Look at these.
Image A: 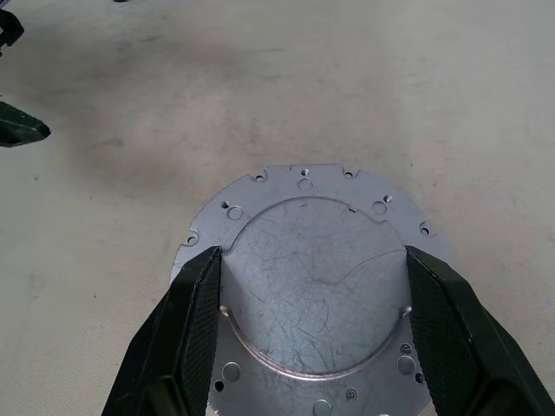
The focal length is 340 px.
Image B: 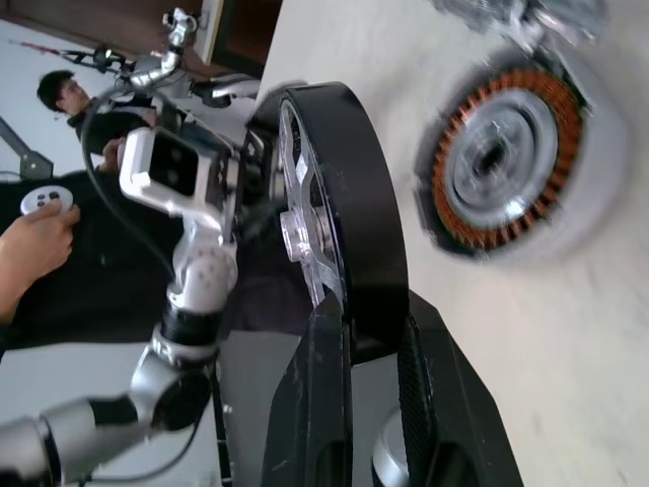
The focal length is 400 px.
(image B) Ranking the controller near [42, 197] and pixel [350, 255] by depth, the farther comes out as the controller near [42, 197].
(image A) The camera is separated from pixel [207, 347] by 8.2 centimeters.
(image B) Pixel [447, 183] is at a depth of 22.0 centimeters.
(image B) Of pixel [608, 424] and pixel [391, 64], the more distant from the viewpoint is pixel [391, 64].
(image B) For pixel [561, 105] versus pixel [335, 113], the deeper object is pixel [561, 105].
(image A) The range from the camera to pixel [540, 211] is 14.1 centimeters.
